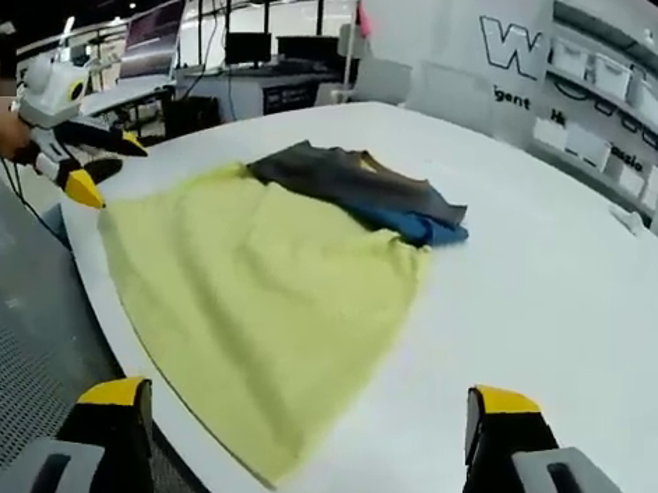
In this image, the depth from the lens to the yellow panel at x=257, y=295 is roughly 23.4 cm.
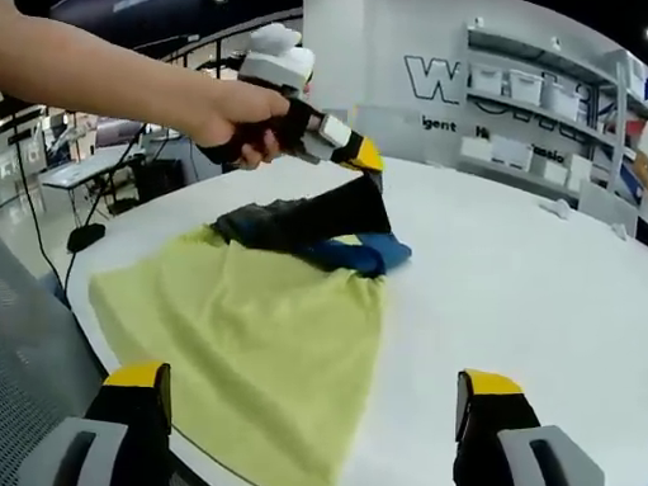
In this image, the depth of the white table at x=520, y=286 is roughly 32.3 cm.
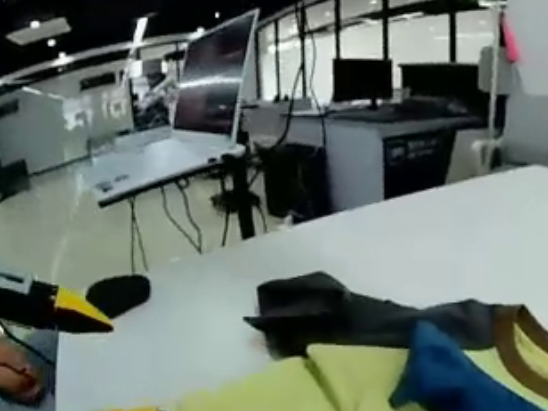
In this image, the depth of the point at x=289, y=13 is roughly 575.9 cm.
